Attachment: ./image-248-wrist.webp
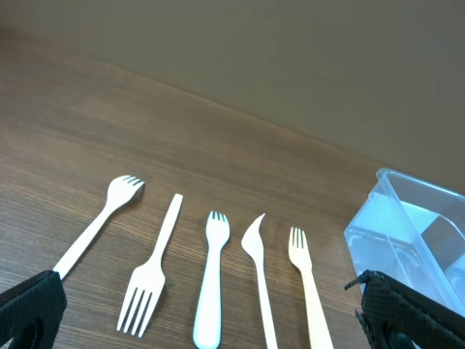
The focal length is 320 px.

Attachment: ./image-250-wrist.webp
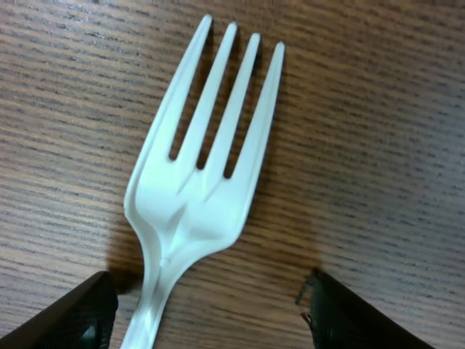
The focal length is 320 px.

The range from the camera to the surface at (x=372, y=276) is 9.8 cm.
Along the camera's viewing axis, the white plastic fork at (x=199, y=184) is 8.3 cm out.
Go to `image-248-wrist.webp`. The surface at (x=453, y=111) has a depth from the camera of 58.6 cm.
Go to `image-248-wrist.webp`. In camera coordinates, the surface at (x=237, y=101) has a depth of 62.0 cm.
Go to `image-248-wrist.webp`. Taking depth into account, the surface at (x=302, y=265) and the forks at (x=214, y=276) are 10.5 cm apart.
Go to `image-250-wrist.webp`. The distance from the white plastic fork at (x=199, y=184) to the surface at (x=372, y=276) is 6.1 cm.
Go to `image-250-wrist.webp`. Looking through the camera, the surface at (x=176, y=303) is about 10.1 cm away.
